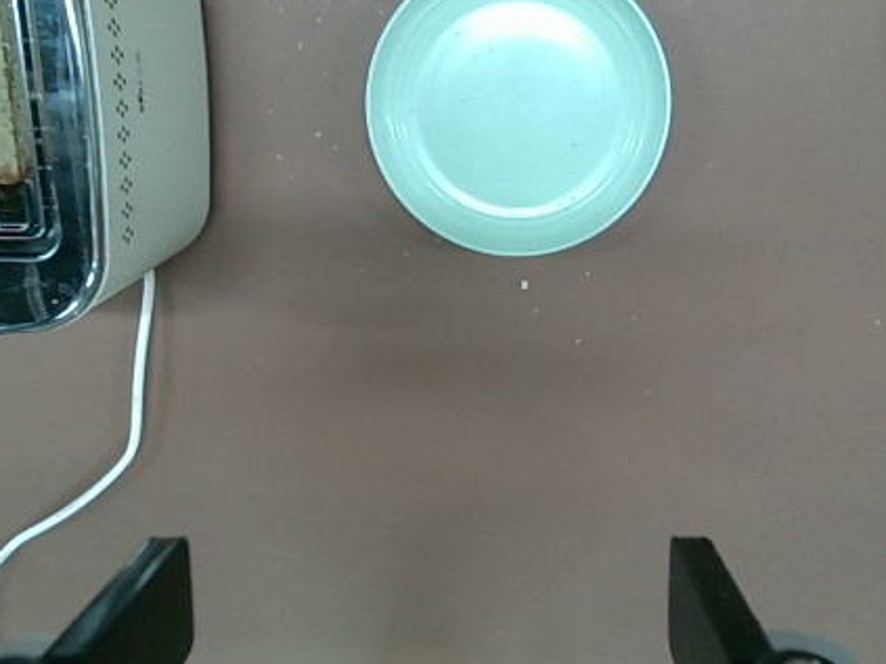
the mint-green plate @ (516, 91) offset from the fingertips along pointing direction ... 40 centimetres.
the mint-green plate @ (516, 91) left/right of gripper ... Right.
